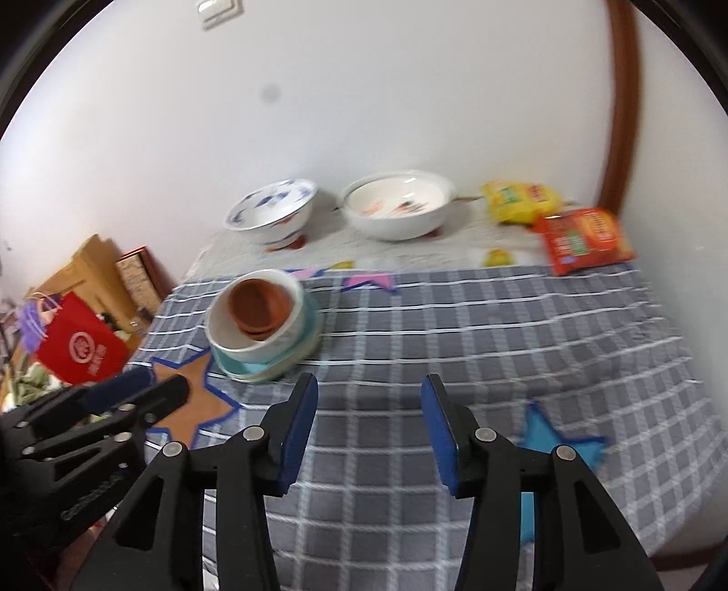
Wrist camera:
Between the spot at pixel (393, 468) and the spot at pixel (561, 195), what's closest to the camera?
The spot at pixel (393, 468).
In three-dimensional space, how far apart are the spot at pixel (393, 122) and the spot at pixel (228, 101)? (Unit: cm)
33.8cm.
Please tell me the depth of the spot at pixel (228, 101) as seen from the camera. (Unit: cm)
39.1cm.
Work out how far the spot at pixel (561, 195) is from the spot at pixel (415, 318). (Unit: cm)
52.6cm.
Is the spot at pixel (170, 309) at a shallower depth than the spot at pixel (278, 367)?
No.
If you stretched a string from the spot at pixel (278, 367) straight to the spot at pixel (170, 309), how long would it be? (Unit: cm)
30.9cm.
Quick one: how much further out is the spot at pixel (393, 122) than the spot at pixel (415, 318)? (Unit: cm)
9.7cm.
